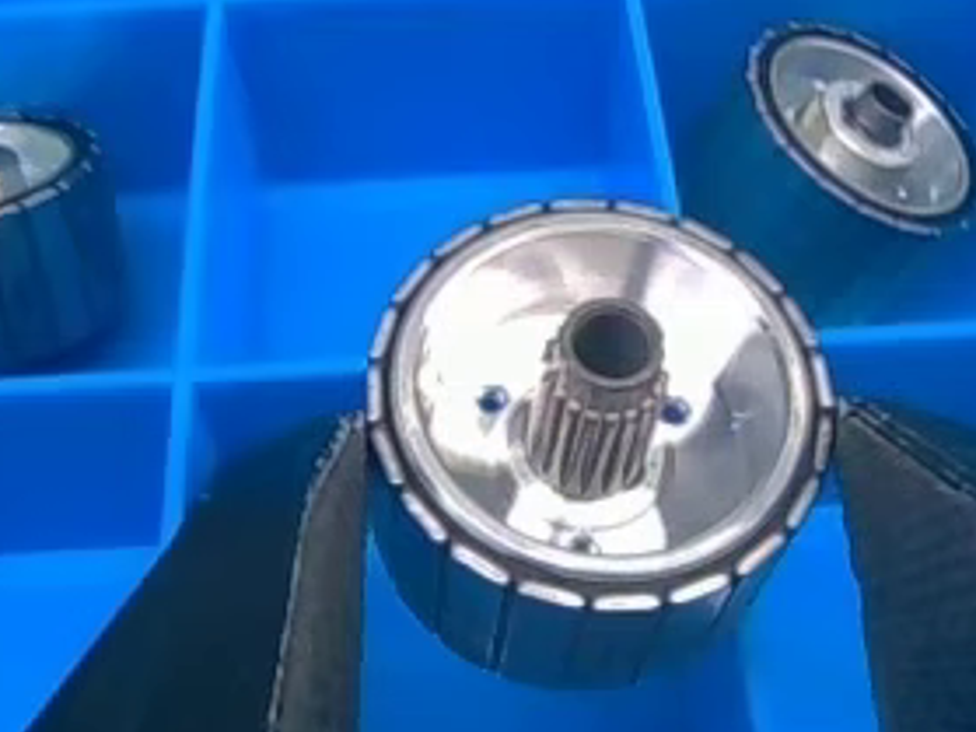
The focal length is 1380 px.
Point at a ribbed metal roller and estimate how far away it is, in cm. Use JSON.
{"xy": [596, 380], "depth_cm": 9.9}
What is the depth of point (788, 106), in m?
0.167
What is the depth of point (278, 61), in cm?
17.6
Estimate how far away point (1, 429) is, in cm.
14.1
